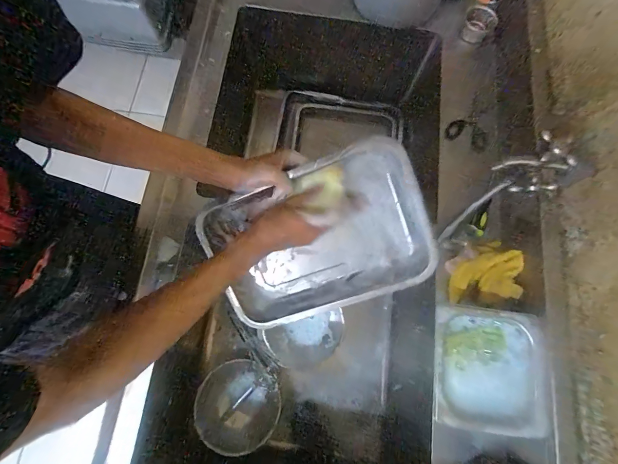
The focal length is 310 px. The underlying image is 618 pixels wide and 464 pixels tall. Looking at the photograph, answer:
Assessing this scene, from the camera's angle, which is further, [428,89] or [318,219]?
[428,89]

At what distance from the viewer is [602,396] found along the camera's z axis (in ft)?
1.438

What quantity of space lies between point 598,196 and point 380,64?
1.904ft

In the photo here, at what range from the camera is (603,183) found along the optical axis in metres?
0.494

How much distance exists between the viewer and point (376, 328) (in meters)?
0.875

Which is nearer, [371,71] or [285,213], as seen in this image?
[285,213]

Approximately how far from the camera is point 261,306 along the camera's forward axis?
1.714 feet

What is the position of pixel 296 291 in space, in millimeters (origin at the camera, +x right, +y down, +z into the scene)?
(-20, 98, 513)

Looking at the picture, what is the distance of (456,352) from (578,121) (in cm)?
45.3

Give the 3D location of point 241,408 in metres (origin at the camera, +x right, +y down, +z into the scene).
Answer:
(-0.168, 0.441, 0.779)

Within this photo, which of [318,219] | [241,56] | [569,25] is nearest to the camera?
[318,219]

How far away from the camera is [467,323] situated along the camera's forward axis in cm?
51.3

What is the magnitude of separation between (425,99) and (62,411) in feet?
3.120

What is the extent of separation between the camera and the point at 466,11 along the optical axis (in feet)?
2.468

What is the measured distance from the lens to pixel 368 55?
2.684 ft

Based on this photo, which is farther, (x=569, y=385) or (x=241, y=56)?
(x=241, y=56)

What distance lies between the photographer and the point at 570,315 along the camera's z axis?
0.499m

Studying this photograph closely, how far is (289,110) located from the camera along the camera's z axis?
0.973 meters

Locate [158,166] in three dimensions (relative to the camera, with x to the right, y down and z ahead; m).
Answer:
(-0.200, -0.087, 0.415)

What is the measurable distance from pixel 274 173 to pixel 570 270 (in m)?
0.504

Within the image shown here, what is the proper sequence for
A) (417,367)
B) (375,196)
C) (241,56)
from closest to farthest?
(375,196), (417,367), (241,56)

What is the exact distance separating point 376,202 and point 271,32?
65.0 centimetres

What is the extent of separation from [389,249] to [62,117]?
0.457m
